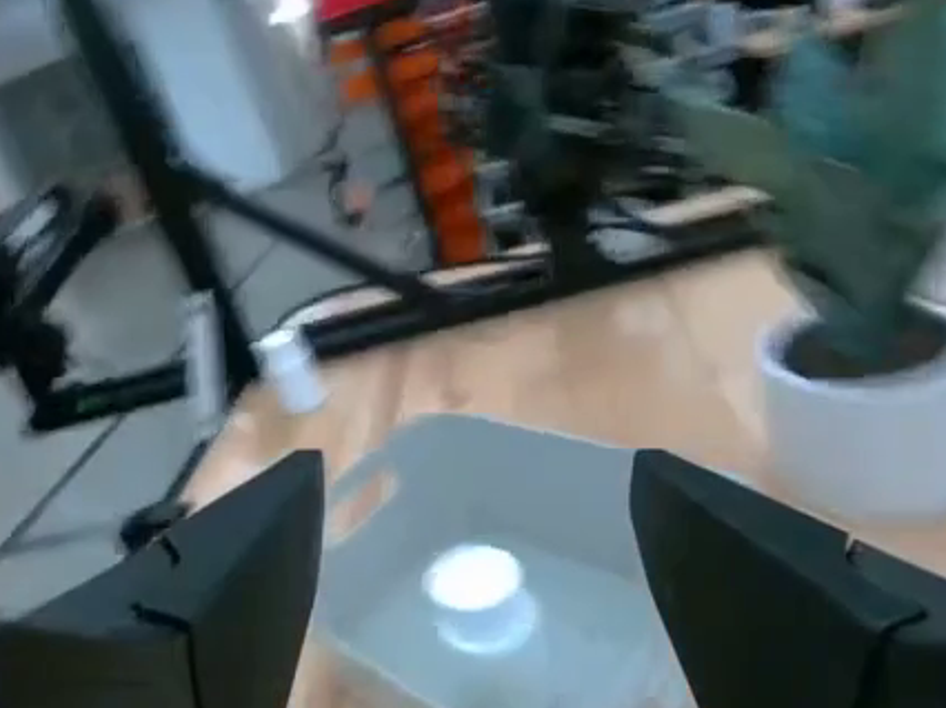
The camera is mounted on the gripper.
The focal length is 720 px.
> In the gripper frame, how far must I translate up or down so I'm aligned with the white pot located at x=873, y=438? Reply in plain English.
The up/down move of the end effector in its own frame that lines it up with the white pot located at x=873, y=438 is 9.6 centimeters down.
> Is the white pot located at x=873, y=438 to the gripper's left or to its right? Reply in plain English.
To line up with the white pot located at x=873, y=438, the gripper must shift right.
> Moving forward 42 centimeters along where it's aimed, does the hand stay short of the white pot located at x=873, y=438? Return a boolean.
False
